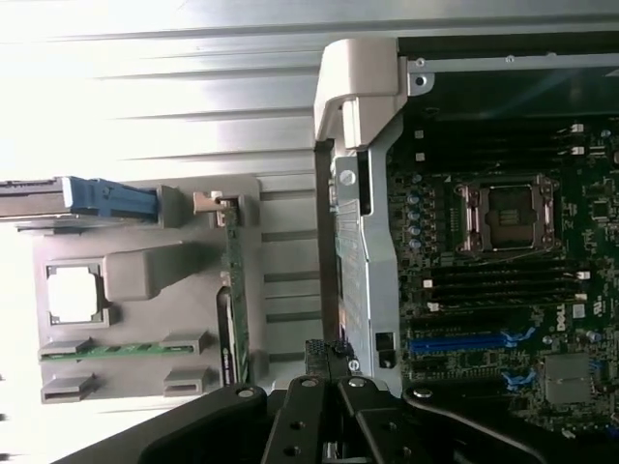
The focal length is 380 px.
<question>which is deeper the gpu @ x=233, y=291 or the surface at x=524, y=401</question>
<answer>I'd go with the surface at x=524, y=401.</answer>
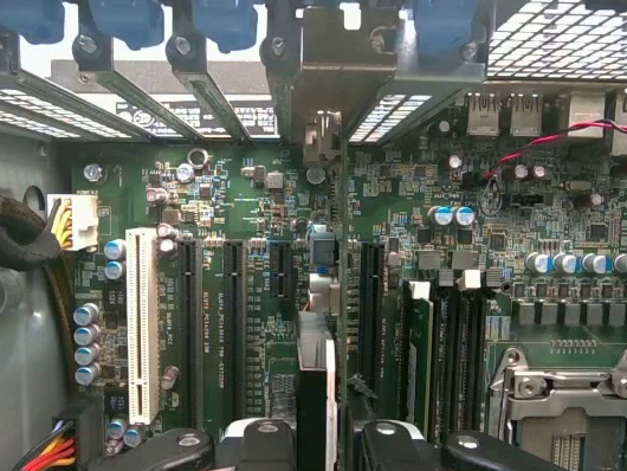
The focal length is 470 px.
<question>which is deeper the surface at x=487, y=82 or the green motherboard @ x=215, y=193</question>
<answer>I'd go with the green motherboard @ x=215, y=193.</answer>
